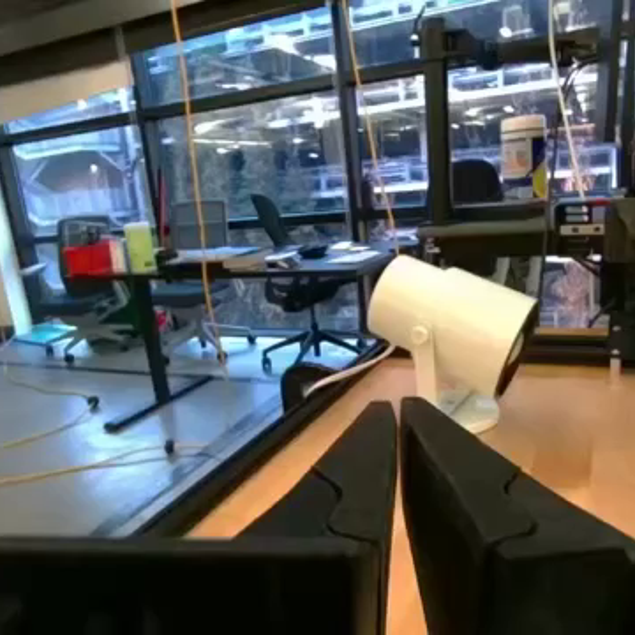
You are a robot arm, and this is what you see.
With the gripper as reference, the large white cylinder located at column 457, row 327 sits to the right.
In the gripper's forward direction, the gap from the tips to the large white cylinder located at column 457, row 327 measures 41 cm.
